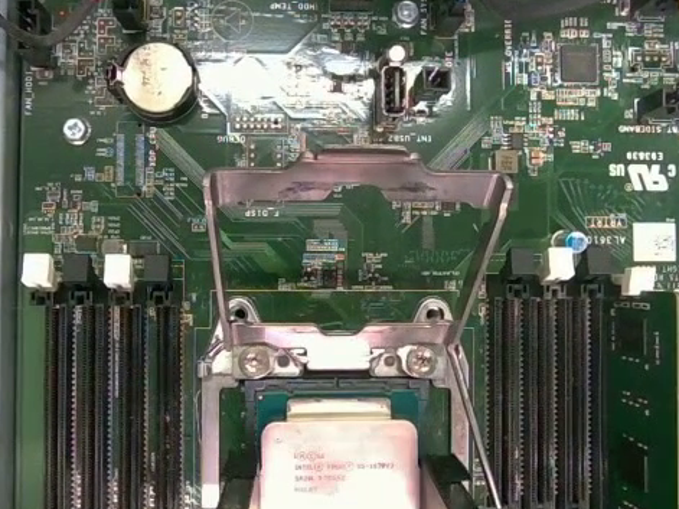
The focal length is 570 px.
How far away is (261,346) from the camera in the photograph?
15.8 cm

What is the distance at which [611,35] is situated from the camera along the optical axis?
0.573 ft

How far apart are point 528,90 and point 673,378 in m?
0.088

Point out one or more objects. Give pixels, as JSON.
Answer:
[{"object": "lifted metal lid", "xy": [358, 183]}]

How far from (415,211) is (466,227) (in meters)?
0.016

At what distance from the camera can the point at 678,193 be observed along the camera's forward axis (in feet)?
0.573

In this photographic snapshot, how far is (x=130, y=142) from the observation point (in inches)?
6.35

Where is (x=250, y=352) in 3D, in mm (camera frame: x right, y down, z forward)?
(-25, 27, 158)

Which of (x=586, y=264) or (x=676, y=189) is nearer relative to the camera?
(x=586, y=264)

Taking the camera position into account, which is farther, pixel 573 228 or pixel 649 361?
pixel 573 228

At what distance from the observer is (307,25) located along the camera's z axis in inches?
6.57

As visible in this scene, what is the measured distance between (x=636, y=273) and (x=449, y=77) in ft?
0.237

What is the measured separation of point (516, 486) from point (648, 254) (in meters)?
0.079

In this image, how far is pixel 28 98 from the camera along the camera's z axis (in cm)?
15.9

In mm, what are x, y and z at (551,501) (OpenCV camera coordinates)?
(61, 71, 166)

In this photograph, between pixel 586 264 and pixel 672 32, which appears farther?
pixel 672 32

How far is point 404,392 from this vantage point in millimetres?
160

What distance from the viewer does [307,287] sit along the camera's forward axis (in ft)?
0.539
